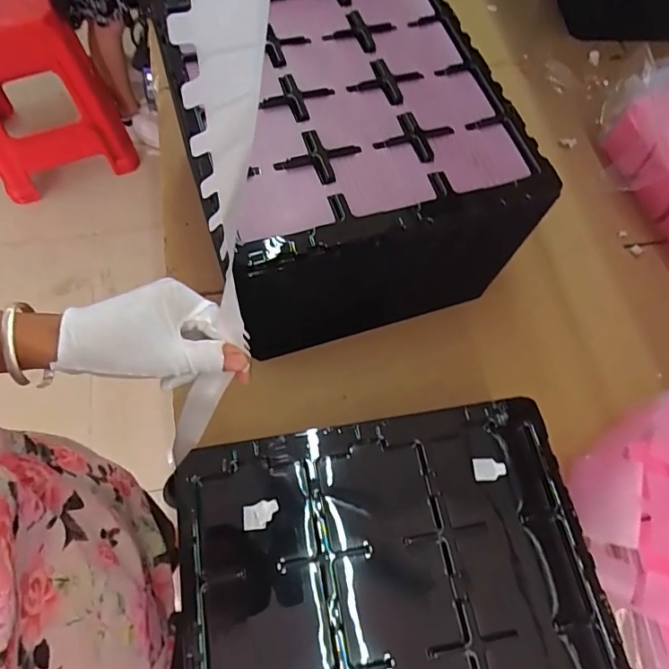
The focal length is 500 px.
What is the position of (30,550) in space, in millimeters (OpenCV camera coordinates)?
(-191, 135, 316)

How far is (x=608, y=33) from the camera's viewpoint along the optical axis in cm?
100.8

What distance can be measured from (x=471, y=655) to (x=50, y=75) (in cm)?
180.9

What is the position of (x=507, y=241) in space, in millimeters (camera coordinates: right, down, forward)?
(196, -106, 572)

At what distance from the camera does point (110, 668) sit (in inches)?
14.23

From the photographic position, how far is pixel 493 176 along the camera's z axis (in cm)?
50.5

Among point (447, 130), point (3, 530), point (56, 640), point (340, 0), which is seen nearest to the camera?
point (3, 530)

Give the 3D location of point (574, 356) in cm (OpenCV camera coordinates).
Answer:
(39.6, 3.5, 83.9)

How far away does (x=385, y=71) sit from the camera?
1.840 ft

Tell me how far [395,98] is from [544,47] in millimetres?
618

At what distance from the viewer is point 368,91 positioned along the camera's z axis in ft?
1.83

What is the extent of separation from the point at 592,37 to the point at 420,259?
0.85 m

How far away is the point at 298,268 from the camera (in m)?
0.46

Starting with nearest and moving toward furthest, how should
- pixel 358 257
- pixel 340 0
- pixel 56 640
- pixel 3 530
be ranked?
pixel 3 530 → pixel 56 640 → pixel 358 257 → pixel 340 0

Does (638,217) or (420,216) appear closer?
(420,216)

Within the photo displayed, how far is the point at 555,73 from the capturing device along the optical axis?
3.124 ft

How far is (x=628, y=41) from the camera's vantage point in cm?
102.3

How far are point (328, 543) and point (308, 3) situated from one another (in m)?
0.65

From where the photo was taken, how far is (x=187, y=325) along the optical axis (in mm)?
358

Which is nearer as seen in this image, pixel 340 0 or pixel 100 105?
pixel 340 0

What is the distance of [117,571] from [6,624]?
0.18 meters

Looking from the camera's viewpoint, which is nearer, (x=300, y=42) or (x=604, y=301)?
(x=300, y=42)

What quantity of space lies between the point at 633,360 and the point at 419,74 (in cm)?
57.0
